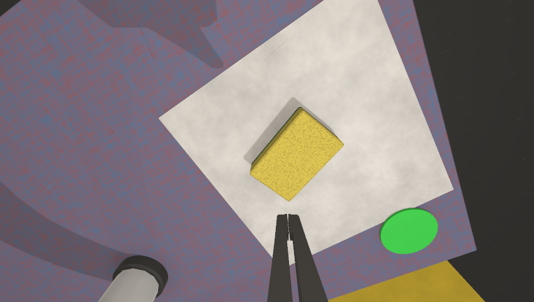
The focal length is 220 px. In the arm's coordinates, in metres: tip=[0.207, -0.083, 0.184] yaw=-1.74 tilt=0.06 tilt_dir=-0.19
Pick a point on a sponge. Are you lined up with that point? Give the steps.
Sponge: pixel (295, 155)
Spot straight below the gripper: (277, 130)
Gap right in the image: about 0.023 m
Gap up in the image: about -0.023 m
Image right, in the arm's axes = (cos(yaw), sin(yaw)) = (cos(-1.74), sin(-1.74)) = (-0.168, -0.986)
Image up, in the arm's axes = (-sin(yaw), cos(yaw)) = (0.986, -0.168)
Move = gap right * image right + gap up * image up = 0.023 * (-0.168, -0.986) + (-0.023) * (0.986, -0.168) = (-0.027, -0.019) m
Target = tip + move = (0.207, -0.083) + (-0.027, -0.019) = (0.180, -0.102) m
Length of the move = sqrt((-0.027)^2 + (-0.019)^2) = 0.033 m
Lined up (within 0.02 m)? 0.033 >= 0.02, so no
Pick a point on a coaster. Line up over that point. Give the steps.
Coaster: pixel (408, 231)
Spot straight below the gripper: (277, 130)
Gap right in the image: about 0.215 m
Gap up in the image: about -0.167 m
Image right, in the arm's axes = (cos(yaw), sin(yaw)) = (cos(-1.74), sin(-1.74)) = (-0.168, -0.986)
Image up, in the arm's axes = (-sin(yaw), cos(yaw)) = (0.986, -0.168)
Move = gap right * image right + gap up * image up = 0.215 * (-0.168, -0.986) + (-0.167) * (0.986, -0.168) = (-0.201, -0.184) m
Target = tip + move = (0.207, -0.083) + (-0.201, -0.184) = (0.006, -0.267) m
Length of the move = sqrt((-0.201)^2 + (-0.184)^2) = 0.273 m
Lined up to begin with (within 0.02 m)? 0.273 >= 0.02, so no
